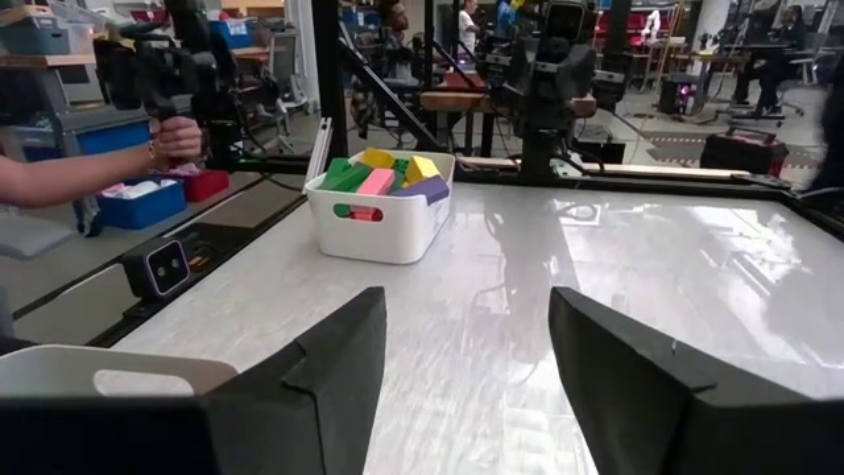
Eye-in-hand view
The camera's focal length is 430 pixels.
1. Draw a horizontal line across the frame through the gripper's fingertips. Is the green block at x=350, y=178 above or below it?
Above.
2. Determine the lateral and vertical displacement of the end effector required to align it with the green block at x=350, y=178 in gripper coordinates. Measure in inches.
Left: 3.6 in; down: 2.1 in.
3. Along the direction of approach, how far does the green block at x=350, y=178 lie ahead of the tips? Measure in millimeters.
396 mm.
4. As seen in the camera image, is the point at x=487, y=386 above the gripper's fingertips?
No.
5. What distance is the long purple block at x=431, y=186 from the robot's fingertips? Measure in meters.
0.380 m.
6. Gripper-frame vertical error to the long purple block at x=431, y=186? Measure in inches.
Down: 2.3 in.
